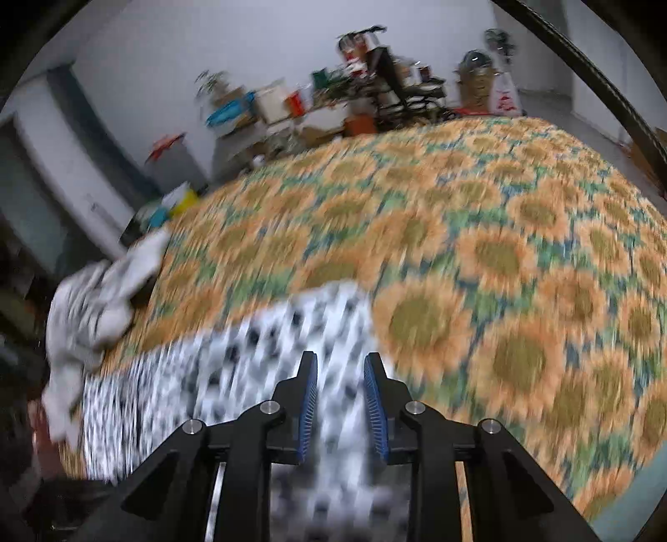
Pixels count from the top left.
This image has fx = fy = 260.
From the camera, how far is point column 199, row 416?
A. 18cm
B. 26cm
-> A
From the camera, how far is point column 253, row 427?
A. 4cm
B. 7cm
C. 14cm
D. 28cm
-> B
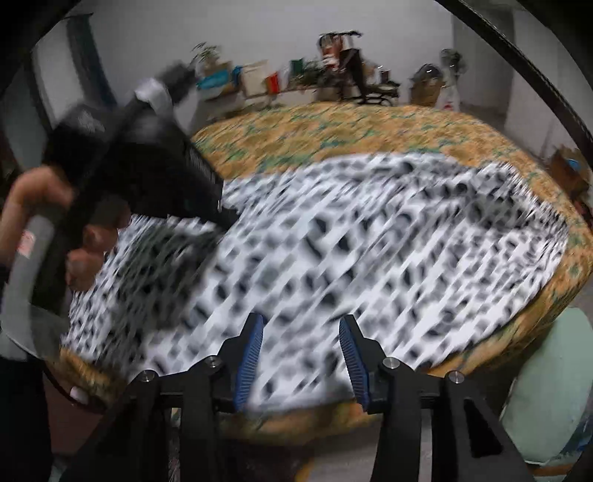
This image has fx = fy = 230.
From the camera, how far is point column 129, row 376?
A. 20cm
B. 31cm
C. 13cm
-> C
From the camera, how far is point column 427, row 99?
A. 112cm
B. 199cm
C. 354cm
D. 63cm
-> B
